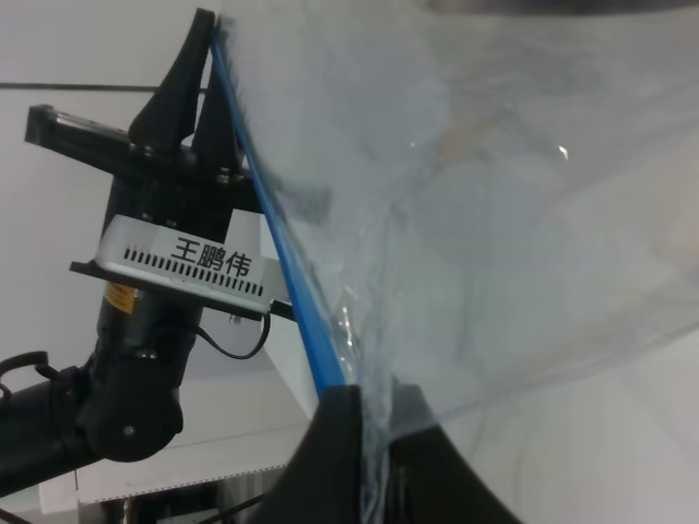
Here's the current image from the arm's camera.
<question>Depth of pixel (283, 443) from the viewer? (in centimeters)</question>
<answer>97.6 centimeters</answer>
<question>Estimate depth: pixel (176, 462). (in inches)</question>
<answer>36.2 inches</answer>
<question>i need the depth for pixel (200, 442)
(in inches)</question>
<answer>37.1 inches</answer>
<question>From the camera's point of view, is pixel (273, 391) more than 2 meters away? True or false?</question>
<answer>false</answer>
